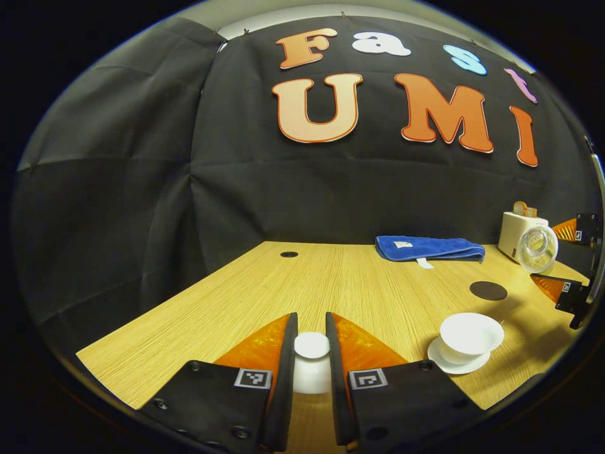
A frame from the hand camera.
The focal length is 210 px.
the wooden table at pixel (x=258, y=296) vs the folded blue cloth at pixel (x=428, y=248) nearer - the wooden table
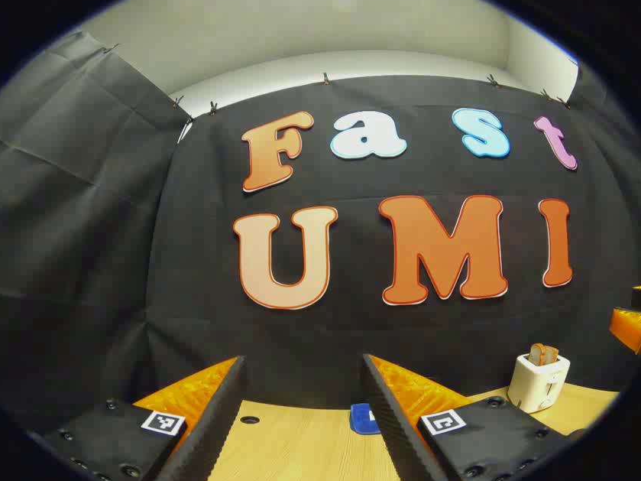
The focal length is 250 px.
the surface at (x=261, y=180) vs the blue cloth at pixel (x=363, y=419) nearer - the blue cloth at pixel (x=363, y=419)
